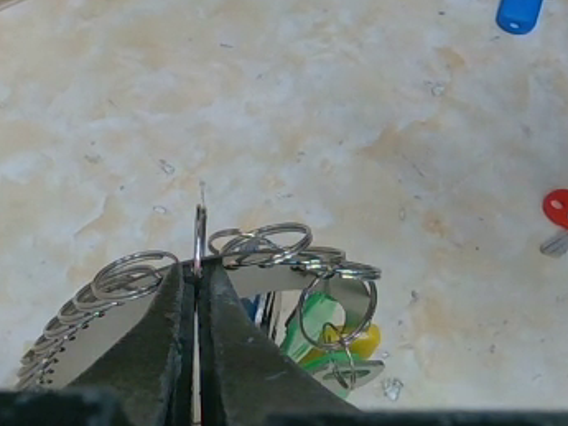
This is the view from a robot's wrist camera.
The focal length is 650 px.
From this vantage point, how far off is the blue key seen at (x=521, y=2)? In centimetres, please. Tell me briefly.
It's roughly 40.0 cm from the lens.
What's the length of the vector from the blue key seen at (x=521, y=2) to the spot at (x=264, y=295)? In centimetres, please. Tell me briefly.
That's roughly 31.2 cm.
Estimate the distance from the camera to the spot at (x=45, y=287). In centimetres, please. Tell me briefly.
The spot at (x=45, y=287) sits about 27.6 cm away.
whether the spot at (x=446, y=356) is farther from the viewer than the spot at (x=264, y=295)
yes
